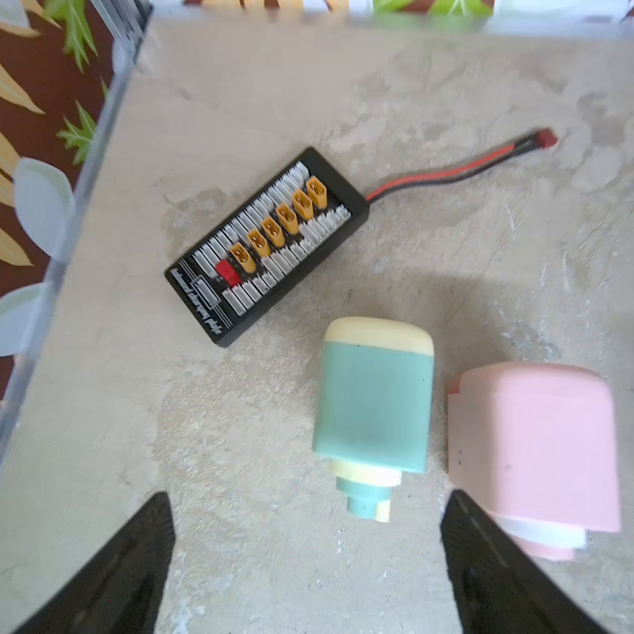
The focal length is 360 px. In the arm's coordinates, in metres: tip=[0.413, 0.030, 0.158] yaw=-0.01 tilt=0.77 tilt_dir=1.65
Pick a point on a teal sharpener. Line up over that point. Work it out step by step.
Teal sharpener: at (371, 432)
Spot straight below the gripper: (327, 476)
Offset right in the picture ≈ 0.020 m
Offset up in the picture ≈ 0.018 m
Picture right, in the arm's axes = (cos(yaw), sin(yaw)) = (cos(-0.01), sin(-0.01)) = (1.000, -0.010)
Picture up, in the arm's axes = (-sin(yaw), cos(yaw)) = (0.010, 1.000)
Move = offset right · picture right + offset up · picture up = 0.020 · (1.000, -0.010) + 0.018 · (0.010, 1.000) = (0.020, 0.018) m
New position = tip + move = (0.413, 0.030) + (0.020, 0.018) = (0.433, 0.048) m
Length of the move = √(0.020² + 0.018²) = 0.027 m
Lined up already (within 0.02 m)? 0.027 ≥ 0.02, so no
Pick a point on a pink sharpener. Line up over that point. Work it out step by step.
Pink sharpener: at (529, 415)
Spot straight below the gripper: (327, 476)
Offset right in the picture ≈ 0.089 m
Offset up in the picture ≈ 0.025 m
Picture right, in the arm's axes = (cos(yaw), sin(yaw)) = (cos(-0.01), sin(-0.01)) = (1.000, -0.010)
Picture up, in the arm's axes = (-sin(yaw), cos(yaw)) = (0.010, 1.000)
Move = offset right · picture right + offset up · picture up = 0.089 · (1.000, -0.010) + 0.025 · (0.010, 1.000) = (0.089, 0.024) m
New position = tip + move = (0.413, 0.030) + (0.089, 0.024) = (0.502, 0.054) m
Length of the move = √(0.089² + 0.024²) = 0.092 m
Lined up already (within 0.02 m)? 0.092 ≥ 0.02, so no
